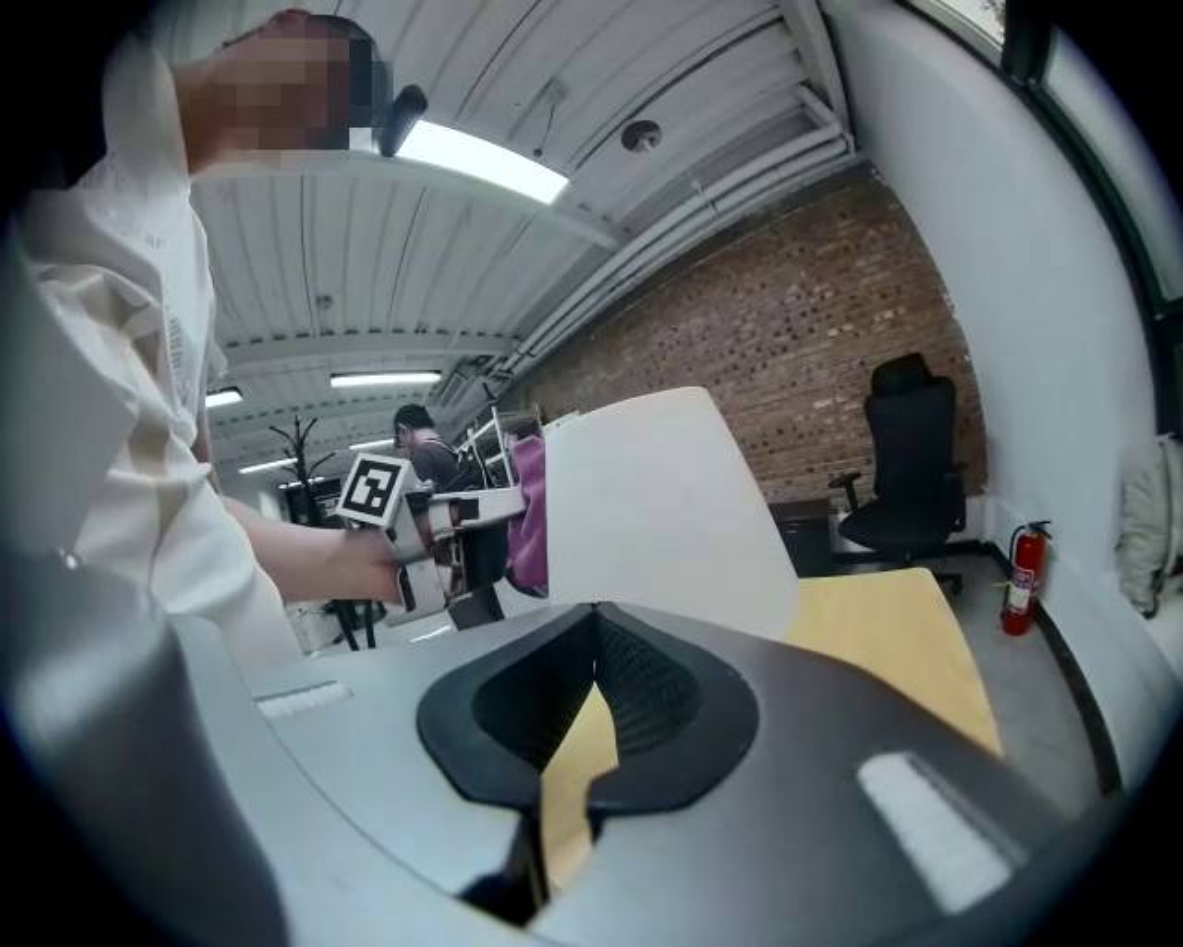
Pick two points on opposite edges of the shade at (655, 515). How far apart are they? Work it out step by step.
Real size ≈ 15.5 cm
Edges: (548, 518), (768, 512)
Size in pixels = √((768 − 548)² + (518 − 512)²) = 220 px
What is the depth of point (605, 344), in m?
2.618
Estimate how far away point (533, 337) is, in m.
2.699
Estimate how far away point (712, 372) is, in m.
1.950
